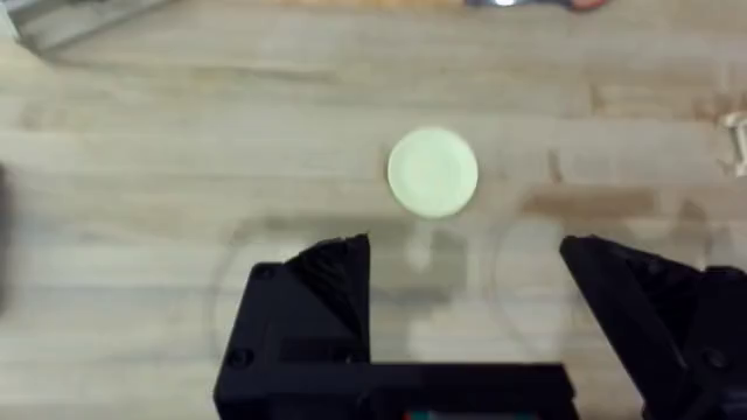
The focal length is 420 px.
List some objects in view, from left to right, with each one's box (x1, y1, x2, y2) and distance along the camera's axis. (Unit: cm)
1. white round lid: [388, 127, 479, 218], 54.2 cm
2. silver metal part: [722, 112, 747, 177], 57.0 cm

